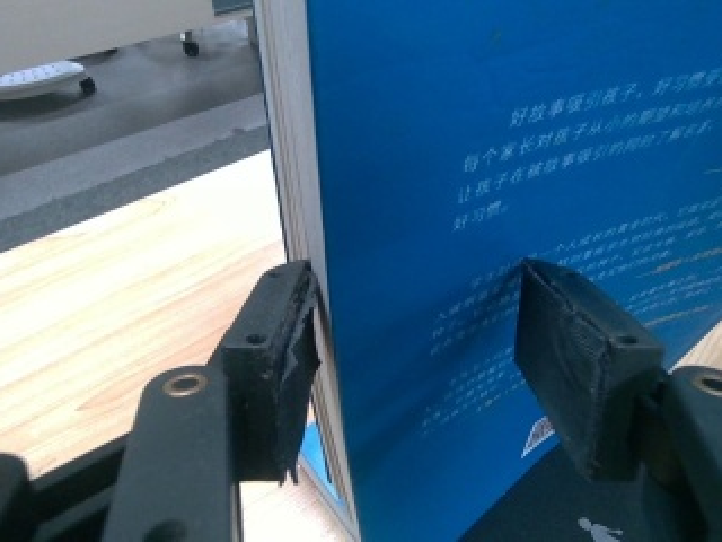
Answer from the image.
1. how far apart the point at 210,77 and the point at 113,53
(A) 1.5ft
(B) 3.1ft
(A) 1.5ft
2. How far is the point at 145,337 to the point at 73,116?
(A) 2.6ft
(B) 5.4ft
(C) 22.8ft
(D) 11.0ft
(B) 5.4ft
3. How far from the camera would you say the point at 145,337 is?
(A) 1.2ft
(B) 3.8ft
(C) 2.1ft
(A) 1.2ft
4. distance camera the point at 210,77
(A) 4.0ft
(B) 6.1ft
(B) 6.1ft
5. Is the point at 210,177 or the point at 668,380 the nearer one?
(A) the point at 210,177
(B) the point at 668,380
(B) the point at 668,380
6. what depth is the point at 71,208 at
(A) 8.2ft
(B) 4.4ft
(B) 4.4ft
